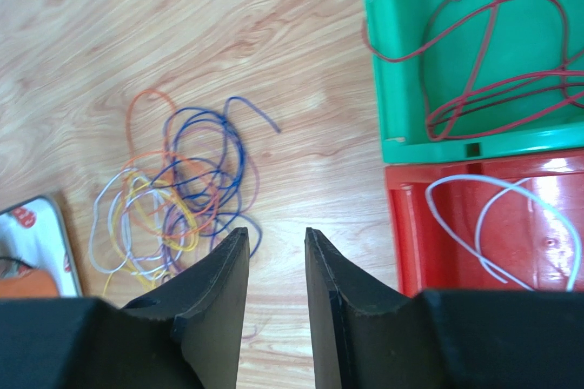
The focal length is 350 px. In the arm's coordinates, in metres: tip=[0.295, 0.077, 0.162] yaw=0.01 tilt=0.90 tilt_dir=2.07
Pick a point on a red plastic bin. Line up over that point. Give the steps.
Red plastic bin: at (525, 236)
Spot straight below the gripper: (373, 195)
Gap right in the picture: about 0.099 m
Gap up in the picture: about -0.021 m
Picture right, in the arm's axes = (cos(yaw), sin(yaw)) = (cos(0.01), sin(0.01)) = (1.000, 0.010)
Picture up, in the arm's axes = (-sin(yaw), cos(yaw)) = (-0.010, 1.000)
Move = gap right * picture right + gap up * picture up = 0.099 * (1.000, 0.010) + (-0.021) * (-0.010, 1.000) = (0.099, -0.020) m
Goal = tip + move = (0.295, 0.077) + (0.099, -0.020) = (0.394, 0.057) m
Distance to move = sqrt(0.099^2 + (-0.020)^2) = 0.101 m
Already lined up (within 0.02 m)? 0.101 >= 0.02, so no
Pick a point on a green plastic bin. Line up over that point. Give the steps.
Green plastic bin: at (525, 52)
Spot straight below the gripper: (373, 195)
Gap right in the picture: about 0.093 m
Gap up in the picture: about 0.094 m
Picture right, in the arm's axes = (cos(yaw), sin(yaw)) = (cos(0.01), sin(0.01)) = (1.000, 0.010)
Picture up, in the arm's axes = (-sin(yaw), cos(yaw)) = (-0.010, 1.000)
Move = gap right * picture right + gap up * picture up = 0.093 * (1.000, 0.010) + 0.094 * (-0.010, 1.000) = (0.092, 0.095) m
Goal = tip + move = (0.295, 0.077) + (0.092, 0.095) = (0.387, 0.172) m
Distance to move = sqrt(0.092^2 + 0.095^2) = 0.132 m
Already lined up (within 0.02 m)? 0.132 >= 0.02, so no
